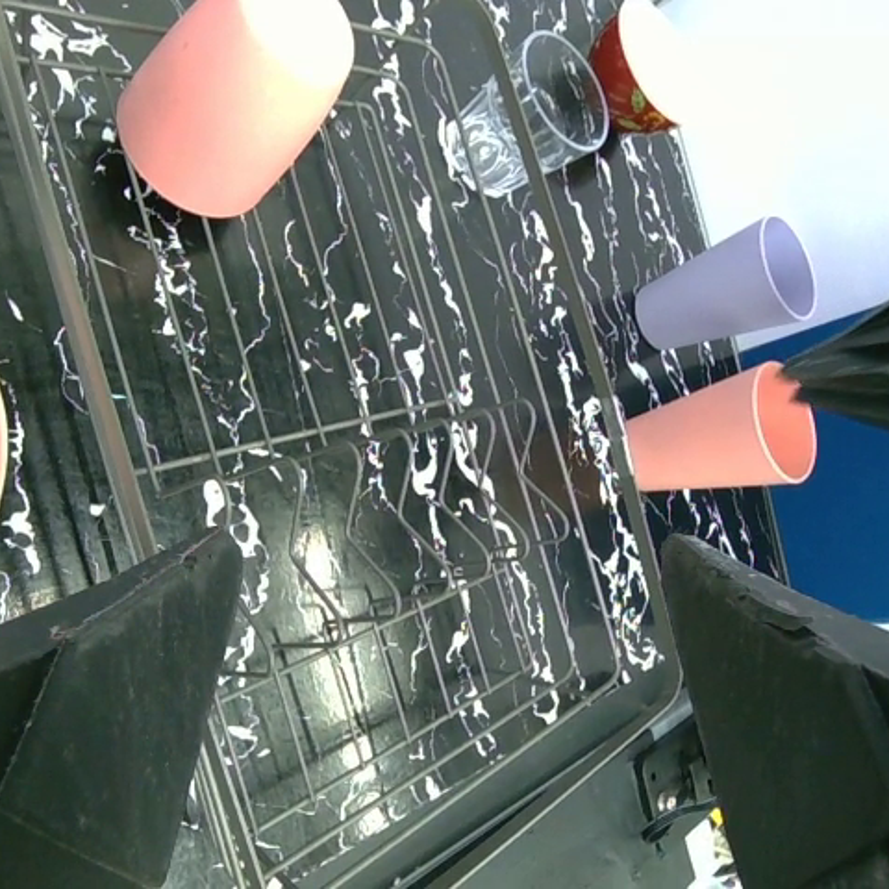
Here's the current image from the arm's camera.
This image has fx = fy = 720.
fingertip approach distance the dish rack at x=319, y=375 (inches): 9
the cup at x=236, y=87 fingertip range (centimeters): 23
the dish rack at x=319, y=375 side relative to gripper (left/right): left
